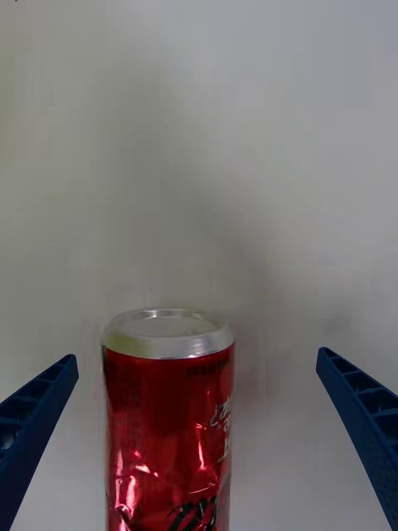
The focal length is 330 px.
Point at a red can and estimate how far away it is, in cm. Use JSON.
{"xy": [170, 424], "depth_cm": 10.8}
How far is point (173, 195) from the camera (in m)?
0.151
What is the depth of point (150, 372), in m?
0.106
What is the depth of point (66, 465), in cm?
17.0
